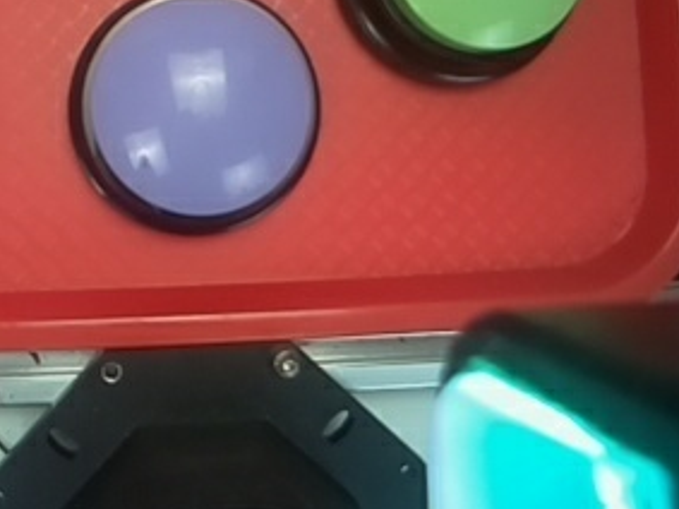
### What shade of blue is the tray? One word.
Red

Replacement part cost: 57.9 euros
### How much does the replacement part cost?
57.9 euros

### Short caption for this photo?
Two big push buttons, one purple and one green, sit on a red tray.

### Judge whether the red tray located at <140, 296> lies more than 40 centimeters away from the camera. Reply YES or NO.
NO

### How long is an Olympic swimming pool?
50 metres

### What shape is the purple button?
Round and domed

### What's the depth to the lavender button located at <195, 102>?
Approx. 24.6 centimeters

